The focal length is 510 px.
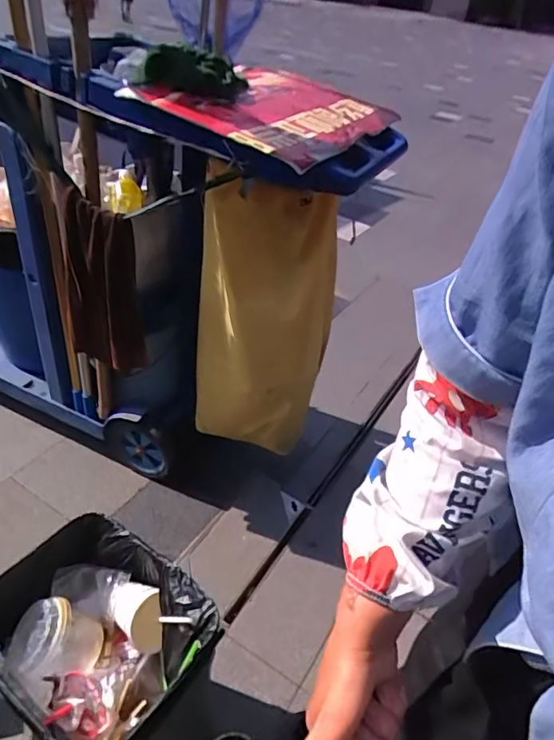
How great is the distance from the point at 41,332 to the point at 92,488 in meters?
0.451

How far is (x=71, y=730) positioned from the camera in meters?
0.711

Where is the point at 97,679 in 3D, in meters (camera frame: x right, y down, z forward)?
(-0.259, 0.447, 0.736)

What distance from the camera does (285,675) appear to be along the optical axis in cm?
105.8

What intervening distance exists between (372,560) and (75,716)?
586 millimetres

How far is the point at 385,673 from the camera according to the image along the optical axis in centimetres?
40.6

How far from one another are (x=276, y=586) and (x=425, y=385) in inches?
37.81

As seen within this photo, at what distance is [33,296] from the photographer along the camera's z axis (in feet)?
4.157

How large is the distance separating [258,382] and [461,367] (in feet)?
2.750

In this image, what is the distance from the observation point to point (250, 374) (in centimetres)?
114.9

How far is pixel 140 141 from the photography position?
3.134 feet

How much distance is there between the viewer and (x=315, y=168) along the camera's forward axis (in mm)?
758

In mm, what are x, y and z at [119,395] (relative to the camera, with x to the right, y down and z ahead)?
(-421, 69, 1359)

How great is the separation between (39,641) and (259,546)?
659mm

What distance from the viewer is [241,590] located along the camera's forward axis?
121.4 cm

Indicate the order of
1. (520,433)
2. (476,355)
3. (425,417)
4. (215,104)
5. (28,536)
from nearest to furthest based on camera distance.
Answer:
(520,433) < (476,355) < (425,417) < (215,104) < (28,536)

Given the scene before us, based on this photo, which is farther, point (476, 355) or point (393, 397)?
point (393, 397)

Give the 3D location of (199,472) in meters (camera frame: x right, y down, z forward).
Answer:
(-0.216, 0.287, 1.427)

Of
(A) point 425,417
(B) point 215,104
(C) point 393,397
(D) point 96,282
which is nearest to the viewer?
(A) point 425,417

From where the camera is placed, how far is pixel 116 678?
0.741m

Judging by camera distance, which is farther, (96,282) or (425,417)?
(96,282)

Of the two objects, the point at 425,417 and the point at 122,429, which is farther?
the point at 122,429

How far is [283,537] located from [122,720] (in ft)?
2.090
